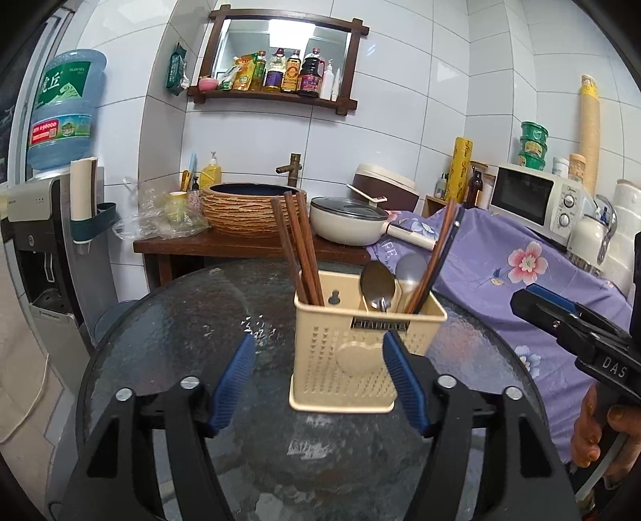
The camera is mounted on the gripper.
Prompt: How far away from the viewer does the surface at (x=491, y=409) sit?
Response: Roughly 65 millimetres

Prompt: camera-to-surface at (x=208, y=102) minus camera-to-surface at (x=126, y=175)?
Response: Roughly 268 millimetres

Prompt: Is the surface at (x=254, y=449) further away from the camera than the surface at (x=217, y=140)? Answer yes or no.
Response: No

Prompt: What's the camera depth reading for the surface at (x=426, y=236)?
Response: Roughly 760 millimetres

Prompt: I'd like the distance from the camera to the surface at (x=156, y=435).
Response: Roughly 182 millimetres

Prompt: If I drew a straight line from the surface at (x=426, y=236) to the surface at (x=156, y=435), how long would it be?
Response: Roughly 841 millimetres

